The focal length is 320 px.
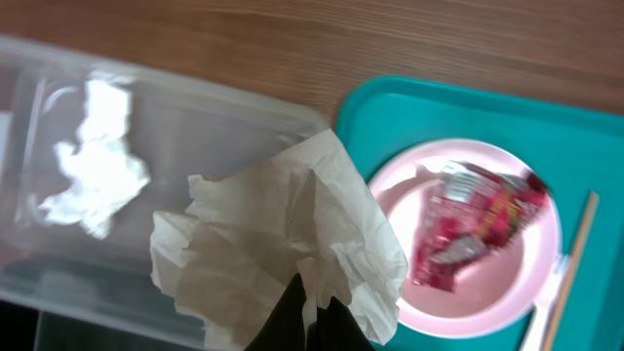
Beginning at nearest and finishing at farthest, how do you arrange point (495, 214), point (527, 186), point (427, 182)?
point (527, 186), point (495, 214), point (427, 182)

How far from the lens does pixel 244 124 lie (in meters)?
0.314

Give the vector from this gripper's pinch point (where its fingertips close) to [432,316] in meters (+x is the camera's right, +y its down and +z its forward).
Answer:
(0.116, 0.101, 0.208)

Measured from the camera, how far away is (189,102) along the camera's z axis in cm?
31.7

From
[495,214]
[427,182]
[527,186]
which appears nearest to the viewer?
[527,186]

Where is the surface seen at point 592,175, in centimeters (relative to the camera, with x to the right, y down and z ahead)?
(26.7, -0.1, 30.0)

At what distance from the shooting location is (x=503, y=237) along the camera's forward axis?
0.251 meters

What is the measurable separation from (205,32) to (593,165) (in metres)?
0.399

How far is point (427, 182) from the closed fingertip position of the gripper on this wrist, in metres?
0.230

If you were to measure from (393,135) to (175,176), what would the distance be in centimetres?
22.3

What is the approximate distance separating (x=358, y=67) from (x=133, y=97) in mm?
229

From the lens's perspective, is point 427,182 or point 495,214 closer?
point 495,214

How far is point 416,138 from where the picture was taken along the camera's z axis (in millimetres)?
307

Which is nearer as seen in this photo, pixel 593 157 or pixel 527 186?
pixel 527 186

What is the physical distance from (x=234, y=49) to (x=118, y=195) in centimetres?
18.0

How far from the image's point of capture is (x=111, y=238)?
329mm

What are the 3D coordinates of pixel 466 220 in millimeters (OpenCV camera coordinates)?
(131, 38, 270)

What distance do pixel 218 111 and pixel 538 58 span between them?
1.031 feet

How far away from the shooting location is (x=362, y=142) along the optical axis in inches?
12.20

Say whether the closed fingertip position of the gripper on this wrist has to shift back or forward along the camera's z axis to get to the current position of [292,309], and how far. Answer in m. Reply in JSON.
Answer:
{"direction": "back", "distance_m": 0.025}

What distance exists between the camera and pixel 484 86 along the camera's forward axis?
30.3cm

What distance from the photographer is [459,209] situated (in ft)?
0.877

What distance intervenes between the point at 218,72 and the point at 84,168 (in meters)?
0.153

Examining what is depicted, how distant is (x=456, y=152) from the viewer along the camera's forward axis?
0.288m

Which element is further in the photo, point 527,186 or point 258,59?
point 258,59

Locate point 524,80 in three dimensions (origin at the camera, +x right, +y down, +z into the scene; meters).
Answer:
(0.203, -0.093, 0.302)

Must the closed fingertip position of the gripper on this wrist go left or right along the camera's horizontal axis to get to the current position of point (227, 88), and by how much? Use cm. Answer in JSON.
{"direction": "left", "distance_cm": 8.4}
